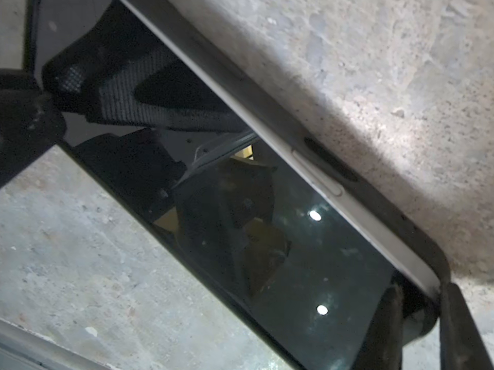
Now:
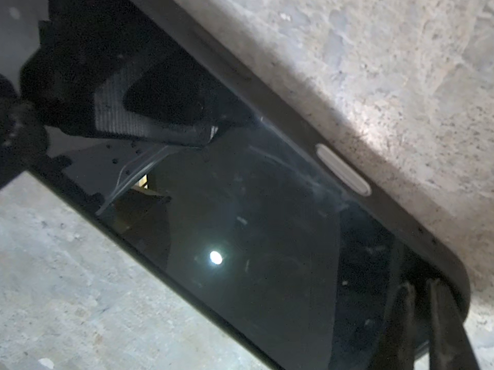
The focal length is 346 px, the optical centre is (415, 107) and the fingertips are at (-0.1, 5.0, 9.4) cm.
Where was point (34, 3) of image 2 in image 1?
[66, 17]
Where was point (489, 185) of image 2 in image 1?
[462, 176]
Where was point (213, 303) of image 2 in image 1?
[222, 283]
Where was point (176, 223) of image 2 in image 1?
[187, 208]
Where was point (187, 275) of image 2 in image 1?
[199, 257]
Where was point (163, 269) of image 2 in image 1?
[181, 250]
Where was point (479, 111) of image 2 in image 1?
[449, 105]
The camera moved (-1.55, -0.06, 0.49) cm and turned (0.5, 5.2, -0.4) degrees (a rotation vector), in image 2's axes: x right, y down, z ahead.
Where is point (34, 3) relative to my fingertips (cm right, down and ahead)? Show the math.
Same point in image 1: (66, 17)
Lens distortion: small
With the camera's turn undone = (66, 17) rotated by (-0.5, -5.2, 0.4) degrees = (-2, 8)
Parallax in x = -2 - 34 = -36 px
Pixels from centre = -2 - 415 = -417 px
Depth = (focal length * move right - pixels from centre * move ahead) / parallax = (346 * (-1.55) - (-417) * 0.49) / (-36) = (-536.3 - (-204.33)) / (-36) = -331.97 / (-36) = 9.2 cm
Right of the camera = (x - centre x) * depth / focal length = (34 - 415) * 9.2 / 346 = -10.1 cm
Down from the camera = (y - centre y) * depth / focal length = (3 - 107) * 9.2 / 346 = -2.8 cm
From the fingertips = (right, down, depth) - fingertips = (-10.1, -2.8, 9.2) - (-0.1, 5.0, 9.4) = (-10.0, -7.8, -0.2) cm
Between the fingers? no
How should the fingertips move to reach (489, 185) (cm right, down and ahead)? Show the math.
Same point in image 1: (462, 176)
Lens distortion: small
With the camera's turn undone = (462, 176) rotated by (-0.5, -5.2, 0.4) degrees = (430, 179)
Parallax in x = 430 - 489 = -59 px
Pixels from centre = 430 - 415 = 15 px
Depth = (focal length * move right - pixels from centre * move ahead) / parallax = (346 * (-1.55) - 15 * 0.49) / (-59) = (-536.3 - 7.35) / (-59) = -543.65 / (-59) = 9.2 cm
Right of the camera: about 2.0 cm
Down from the camera: about 1.9 cm
From the fingertips = (right, down, depth) - fingertips = (2.0, 1.9, 9.2) - (-0.1, 5.0, 9.4) = (2.1, -3.1, -0.2) cm
Between the fingers? no
